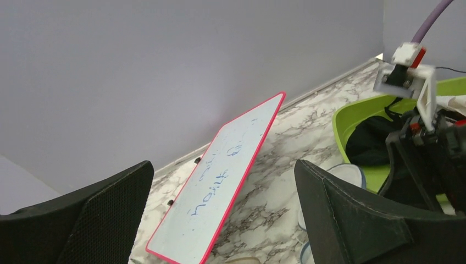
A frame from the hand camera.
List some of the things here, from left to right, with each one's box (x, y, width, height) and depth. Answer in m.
white whiteboard: [146, 92, 139, 172]; 0.444 m
green plastic basket: [332, 77, 134, 116]; 0.611 m

